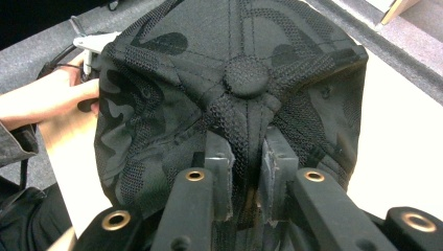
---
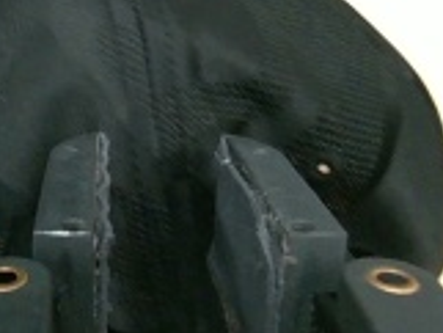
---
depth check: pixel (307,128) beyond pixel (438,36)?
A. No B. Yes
A
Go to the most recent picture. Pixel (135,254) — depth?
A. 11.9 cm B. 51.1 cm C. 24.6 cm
A
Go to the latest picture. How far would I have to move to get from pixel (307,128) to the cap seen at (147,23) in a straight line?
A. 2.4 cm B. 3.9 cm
B
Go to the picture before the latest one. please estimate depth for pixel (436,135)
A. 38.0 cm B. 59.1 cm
A
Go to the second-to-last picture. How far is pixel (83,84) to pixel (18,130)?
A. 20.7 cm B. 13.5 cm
B
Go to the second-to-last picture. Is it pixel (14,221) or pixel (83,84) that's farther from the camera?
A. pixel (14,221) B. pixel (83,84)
A
